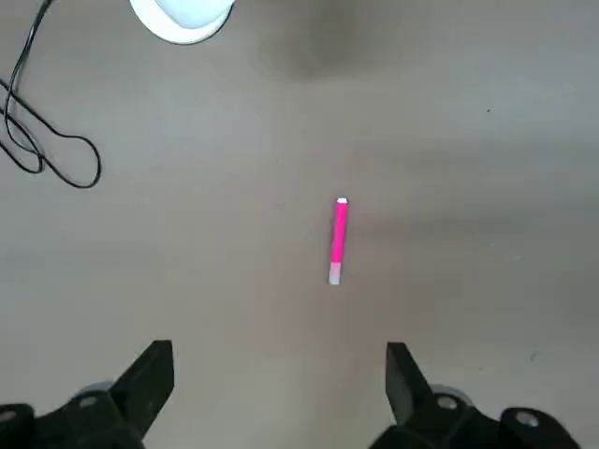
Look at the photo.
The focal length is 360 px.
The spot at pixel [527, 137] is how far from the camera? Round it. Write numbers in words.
Fifty centimetres.
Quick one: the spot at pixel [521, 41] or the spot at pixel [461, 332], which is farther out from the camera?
The spot at pixel [461, 332].
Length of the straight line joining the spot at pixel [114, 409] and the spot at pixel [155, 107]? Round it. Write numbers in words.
Fifty centimetres.
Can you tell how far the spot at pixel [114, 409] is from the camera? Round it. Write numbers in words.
Nine centimetres.
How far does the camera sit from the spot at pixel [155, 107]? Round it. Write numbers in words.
Fifty-one centimetres.
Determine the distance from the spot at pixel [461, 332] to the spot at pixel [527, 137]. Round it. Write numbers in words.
Thirty-one centimetres.
